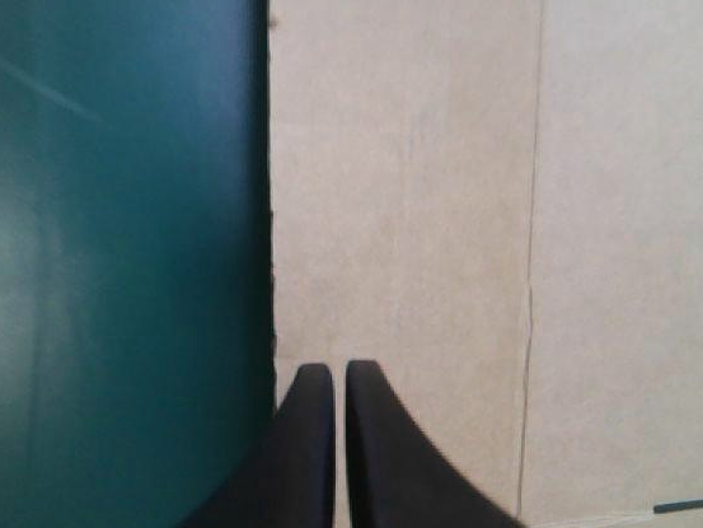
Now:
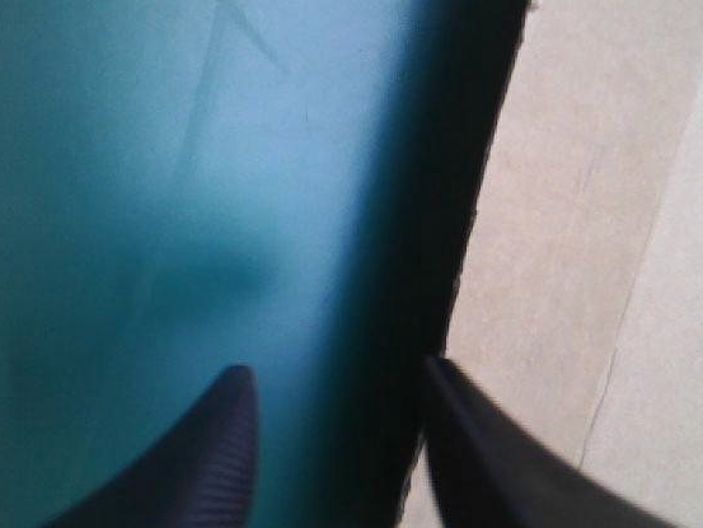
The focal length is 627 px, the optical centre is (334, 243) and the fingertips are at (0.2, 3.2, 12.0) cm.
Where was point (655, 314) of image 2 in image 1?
[568, 248]
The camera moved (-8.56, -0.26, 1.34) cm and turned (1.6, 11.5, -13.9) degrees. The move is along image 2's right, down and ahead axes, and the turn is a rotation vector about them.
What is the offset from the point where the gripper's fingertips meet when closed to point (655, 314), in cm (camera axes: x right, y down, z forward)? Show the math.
In image 1: (568, 248)
Lens distortion: small
With the camera's turn undone = (568, 248) rotated by (-1.6, -11.5, 13.9) degrees = (425, 303)
Disparity in x = 425 − 655 = -230 px
Pixels from centre = 425 − 334 = 91 px
Depth = (focal length × move right − pixels from centre × move ahead) / disparity = (627 × (-8.56) − 91 × 1.34) / (-230) = (-5367.12 − 121.94) / (-230) = -5489.06 / (-230) = 23.9 cm
Right of the camera = (x − centre x) × depth / focal length = (655 − 334) × 23.9 / 627 = 12.2 cm
Down from the camera = (y − centre y) × depth / focal length = (314 − 243) × 23.9 / 627 = 2.7 cm
From the fingertips = (right, down, depth) − fingertips = (12.2, 2.7, 23.9) − (0.2, 3.2, 12.0) = (12.0, -0.5, 11.9) cm
Between the fingers? no
